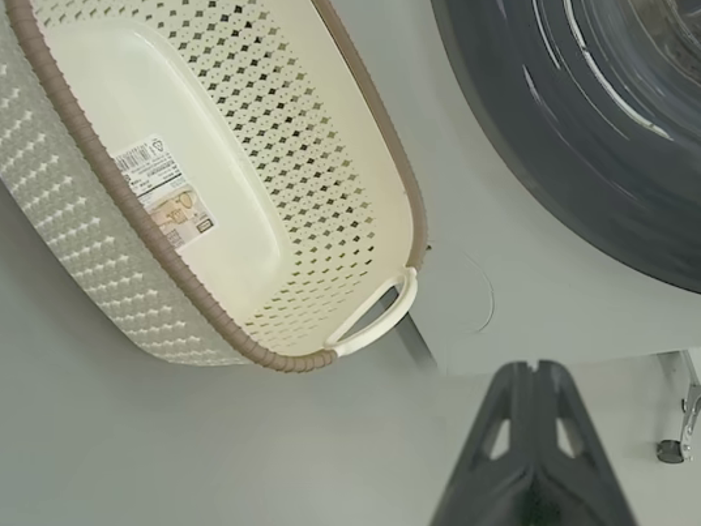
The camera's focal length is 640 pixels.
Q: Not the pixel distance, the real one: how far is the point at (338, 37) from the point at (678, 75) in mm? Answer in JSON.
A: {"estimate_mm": 257}
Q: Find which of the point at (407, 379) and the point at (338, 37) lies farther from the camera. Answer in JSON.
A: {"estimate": "point at (407, 379)"}
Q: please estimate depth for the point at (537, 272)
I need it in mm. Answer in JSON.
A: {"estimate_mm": 555}
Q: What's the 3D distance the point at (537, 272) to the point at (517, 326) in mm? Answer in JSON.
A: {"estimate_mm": 70}
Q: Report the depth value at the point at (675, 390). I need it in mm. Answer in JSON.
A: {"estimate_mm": 1328}
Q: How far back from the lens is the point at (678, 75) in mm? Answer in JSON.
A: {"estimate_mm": 425}
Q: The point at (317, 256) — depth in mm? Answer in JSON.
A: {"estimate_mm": 579}
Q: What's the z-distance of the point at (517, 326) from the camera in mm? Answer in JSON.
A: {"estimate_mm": 598}
